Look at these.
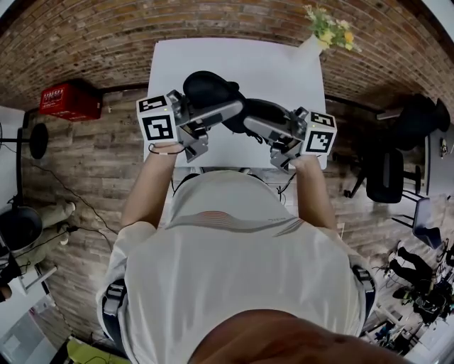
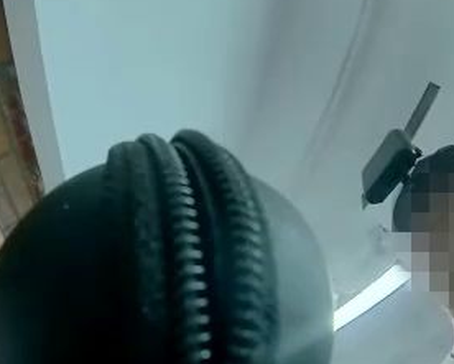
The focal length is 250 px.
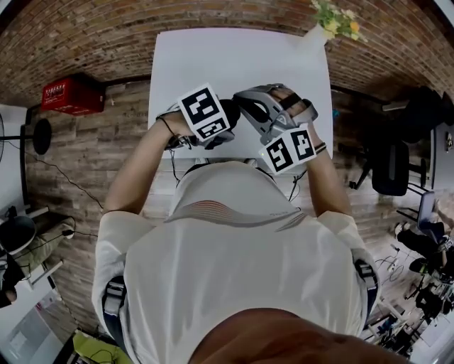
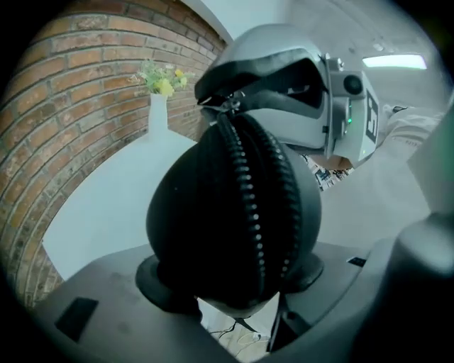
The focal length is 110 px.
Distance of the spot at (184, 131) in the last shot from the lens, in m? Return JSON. {"estimate_m": 0.98}
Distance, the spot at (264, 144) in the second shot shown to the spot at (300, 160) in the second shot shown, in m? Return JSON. {"estimate_m": 0.30}
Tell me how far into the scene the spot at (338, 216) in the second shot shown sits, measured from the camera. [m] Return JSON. {"estimate_m": 2.19}
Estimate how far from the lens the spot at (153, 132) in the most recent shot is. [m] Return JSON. {"estimate_m": 0.42}
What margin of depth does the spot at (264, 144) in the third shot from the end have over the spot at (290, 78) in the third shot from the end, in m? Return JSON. {"estimate_m": 0.30}
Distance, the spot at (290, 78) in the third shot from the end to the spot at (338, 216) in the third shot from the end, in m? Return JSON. {"estimate_m": 1.12}
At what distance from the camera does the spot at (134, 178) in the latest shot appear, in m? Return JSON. {"estimate_m": 0.32}
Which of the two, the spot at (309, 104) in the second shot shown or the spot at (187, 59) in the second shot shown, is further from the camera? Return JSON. {"estimate": "spot at (309, 104) in the second shot shown"}
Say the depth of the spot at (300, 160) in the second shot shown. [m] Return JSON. {"estimate_m": 2.10}
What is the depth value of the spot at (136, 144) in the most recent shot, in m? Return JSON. {"estimate_m": 0.41}
